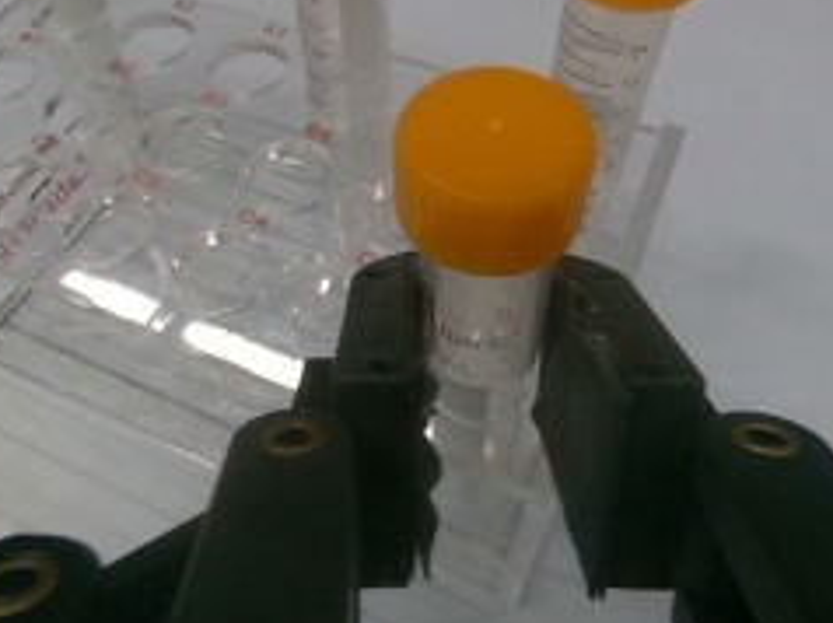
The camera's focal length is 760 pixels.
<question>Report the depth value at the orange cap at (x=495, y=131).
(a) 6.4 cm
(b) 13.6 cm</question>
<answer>(a)</answer>
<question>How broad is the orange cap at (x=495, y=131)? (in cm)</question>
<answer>1.6 cm</answer>
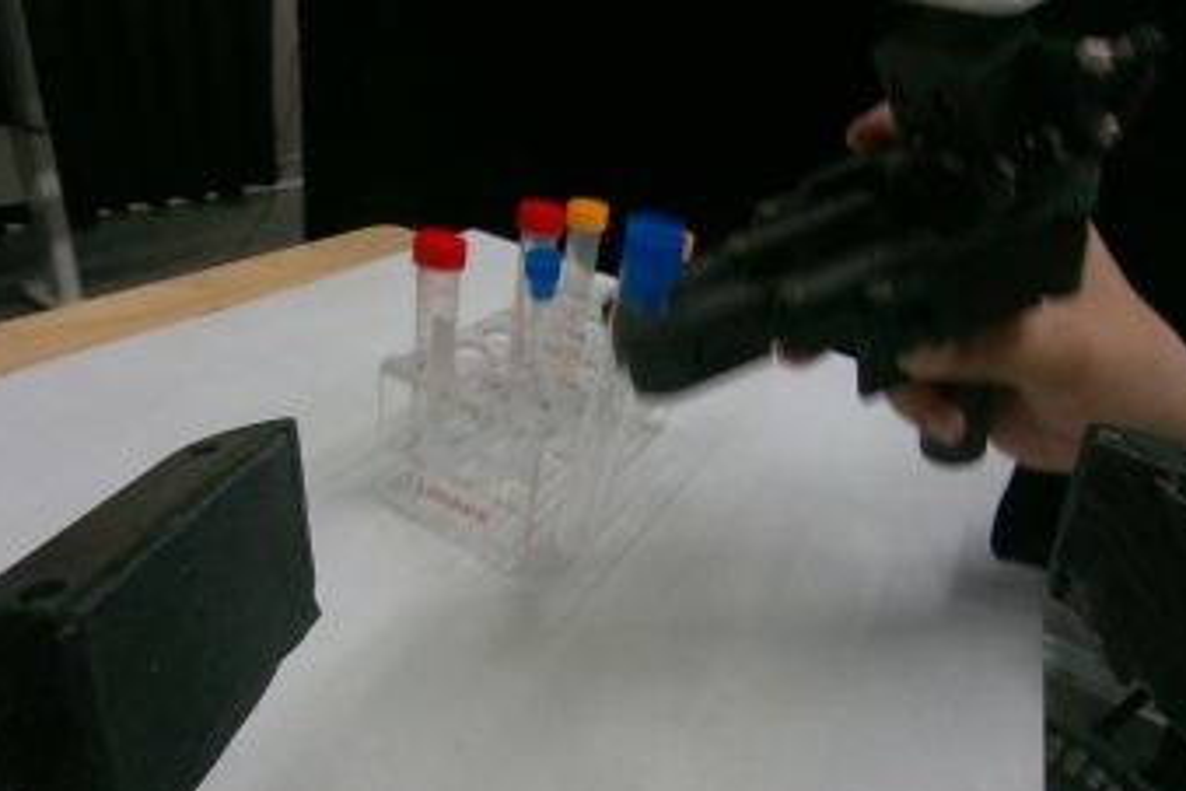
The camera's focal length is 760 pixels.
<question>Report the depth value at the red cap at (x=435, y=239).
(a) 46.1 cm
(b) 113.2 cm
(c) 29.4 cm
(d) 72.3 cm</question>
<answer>(c)</answer>
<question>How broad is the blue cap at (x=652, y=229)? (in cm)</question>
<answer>1.5 cm</answer>
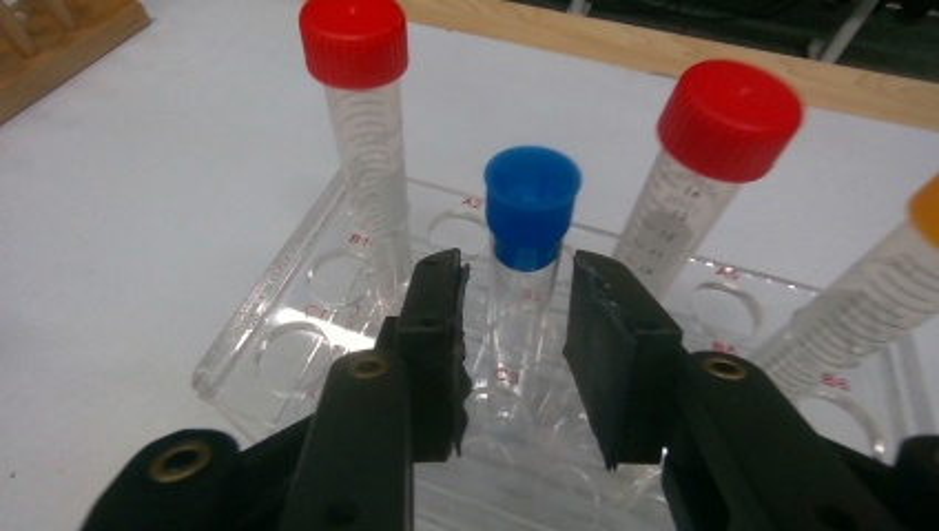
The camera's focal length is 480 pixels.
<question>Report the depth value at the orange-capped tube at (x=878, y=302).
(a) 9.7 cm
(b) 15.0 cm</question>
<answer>(a)</answer>
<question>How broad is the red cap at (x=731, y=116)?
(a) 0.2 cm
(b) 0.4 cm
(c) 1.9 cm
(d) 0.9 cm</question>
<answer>(c)</answer>
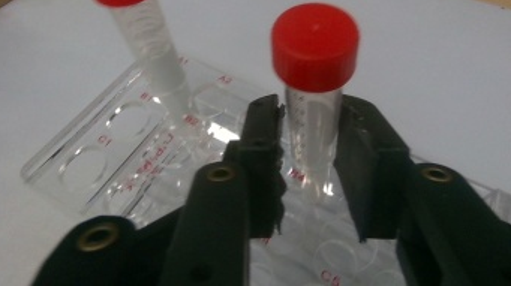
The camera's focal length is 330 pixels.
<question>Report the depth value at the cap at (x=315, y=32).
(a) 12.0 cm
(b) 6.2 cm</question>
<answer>(b)</answer>
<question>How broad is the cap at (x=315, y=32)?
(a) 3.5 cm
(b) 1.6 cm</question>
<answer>(b)</answer>
